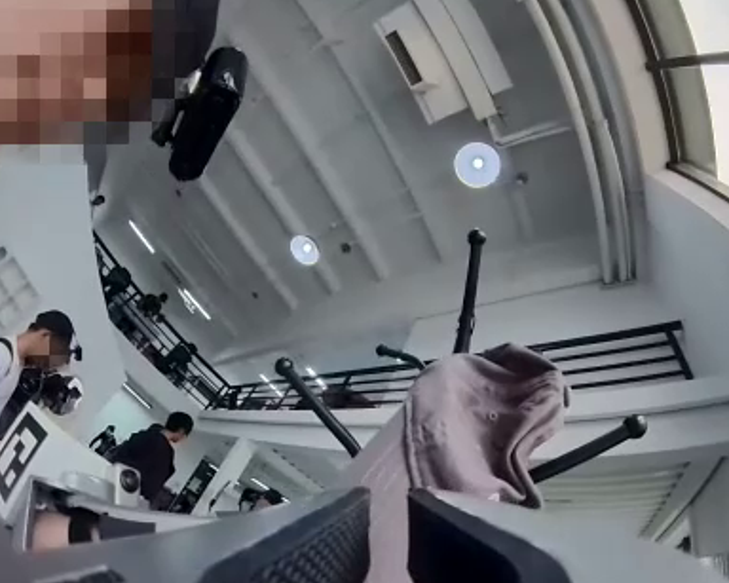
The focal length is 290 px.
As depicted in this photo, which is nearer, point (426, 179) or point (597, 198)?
point (597, 198)

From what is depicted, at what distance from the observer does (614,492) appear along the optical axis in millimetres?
1792

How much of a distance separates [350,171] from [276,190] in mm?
1636

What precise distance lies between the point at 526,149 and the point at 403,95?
1818mm

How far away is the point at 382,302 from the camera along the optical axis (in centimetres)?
520.7

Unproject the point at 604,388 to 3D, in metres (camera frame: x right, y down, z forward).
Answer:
(1.953, 0.709, 1.794)

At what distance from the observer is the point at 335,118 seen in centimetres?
437.4

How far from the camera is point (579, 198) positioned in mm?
3248

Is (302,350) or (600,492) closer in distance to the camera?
(600,492)

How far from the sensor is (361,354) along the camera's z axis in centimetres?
539.1

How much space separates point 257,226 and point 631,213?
645.7 centimetres

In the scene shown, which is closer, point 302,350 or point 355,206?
point 355,206

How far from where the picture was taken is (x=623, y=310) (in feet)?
7.760

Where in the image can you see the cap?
[458,424]

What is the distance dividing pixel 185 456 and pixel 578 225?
9275mm

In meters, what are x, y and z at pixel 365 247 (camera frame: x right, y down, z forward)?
(0.015, -0.823, 5.452)

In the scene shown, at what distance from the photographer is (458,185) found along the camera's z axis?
13.517ft

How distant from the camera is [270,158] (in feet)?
17.102
